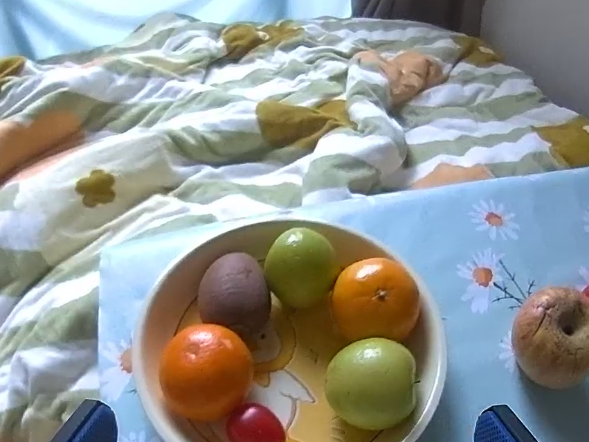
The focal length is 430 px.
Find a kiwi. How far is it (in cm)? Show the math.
Position in the image: (233, 287)
Edge pixels: (202, 277), (271, 307)
Span in the image = √((271 − 202)² + (307 − 277)²) = 75 px
Actual span ≈ 5.1 cm
Depth = focal length × actual span / span in the image = 430 × 5.1 / 75 = 29.2 cm
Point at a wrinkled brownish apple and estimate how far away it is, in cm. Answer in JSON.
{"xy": [558, 336], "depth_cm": 23.9}
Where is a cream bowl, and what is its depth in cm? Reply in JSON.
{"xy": [428, 304], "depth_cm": 27.6}
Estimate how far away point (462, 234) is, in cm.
36.4
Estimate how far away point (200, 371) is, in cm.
22.7
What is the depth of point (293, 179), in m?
0.656
